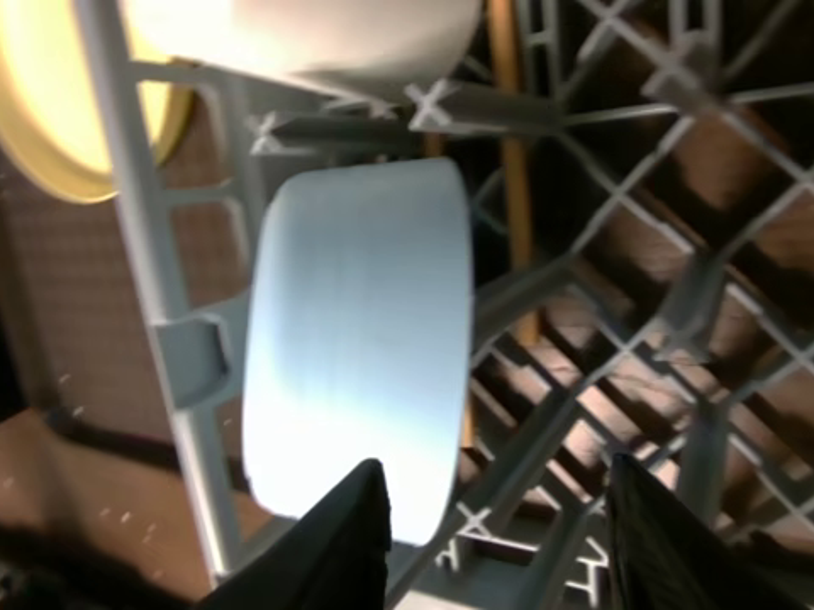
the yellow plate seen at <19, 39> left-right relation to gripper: left
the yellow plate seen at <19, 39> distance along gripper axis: 28.4 cm
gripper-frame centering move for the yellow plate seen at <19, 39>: 27.8 cm to the left / 7.9 cm up
